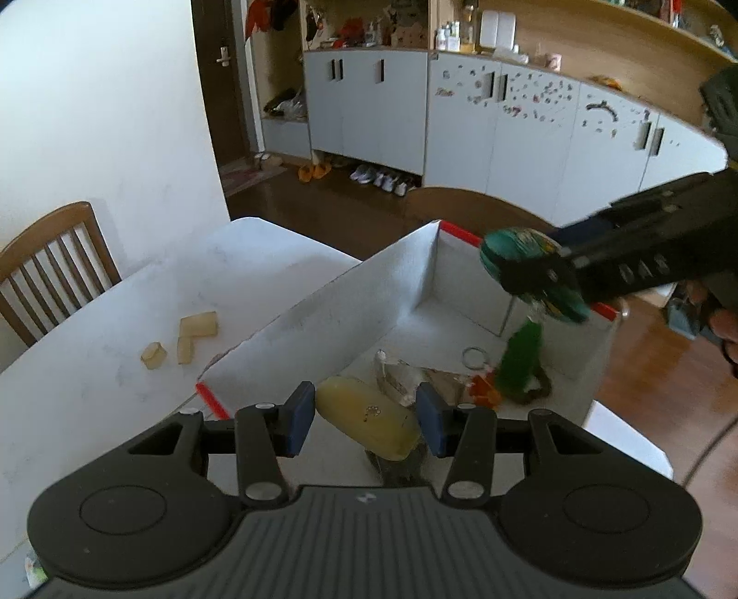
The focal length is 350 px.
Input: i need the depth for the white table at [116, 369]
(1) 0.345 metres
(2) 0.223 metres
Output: (1) 0.345 metres
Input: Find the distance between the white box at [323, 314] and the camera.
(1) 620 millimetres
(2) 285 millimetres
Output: (2) 285 millimetres
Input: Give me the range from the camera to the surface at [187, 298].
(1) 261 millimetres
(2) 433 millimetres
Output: (2) 433 millimetres
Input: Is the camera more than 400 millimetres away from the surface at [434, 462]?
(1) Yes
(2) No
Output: (2) No
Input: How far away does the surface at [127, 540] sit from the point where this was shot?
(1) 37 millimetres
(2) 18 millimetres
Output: (1) 37 millimetres
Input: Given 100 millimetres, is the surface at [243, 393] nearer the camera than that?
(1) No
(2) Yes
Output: (1) No
